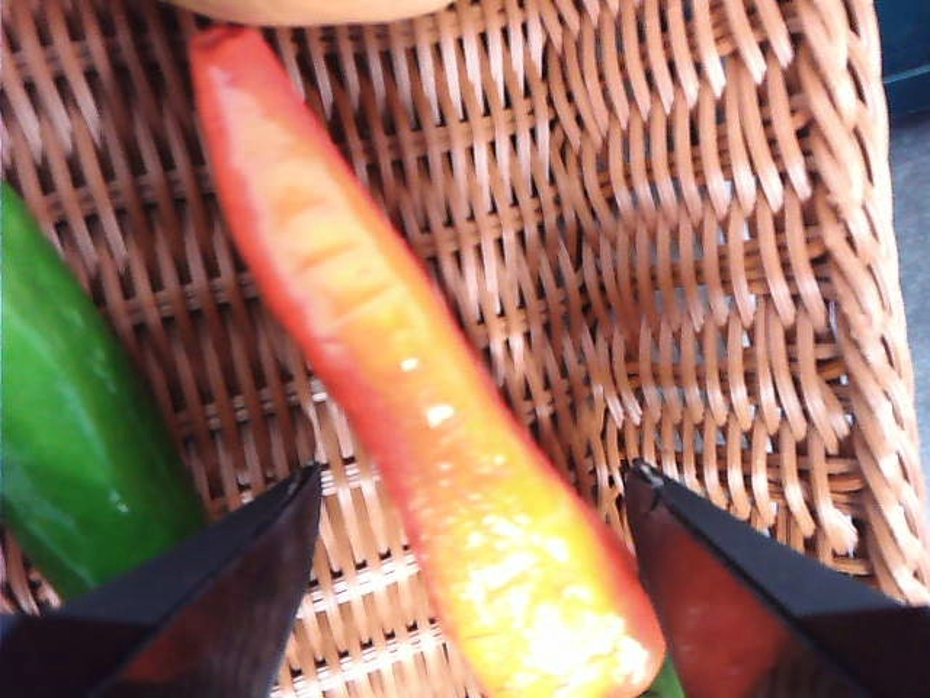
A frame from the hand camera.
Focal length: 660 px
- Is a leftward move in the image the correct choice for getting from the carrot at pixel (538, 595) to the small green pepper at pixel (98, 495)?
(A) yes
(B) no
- A
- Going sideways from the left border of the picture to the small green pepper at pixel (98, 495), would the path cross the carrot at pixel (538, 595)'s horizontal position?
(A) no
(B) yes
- A
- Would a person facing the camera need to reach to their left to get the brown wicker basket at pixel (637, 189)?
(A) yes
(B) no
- A
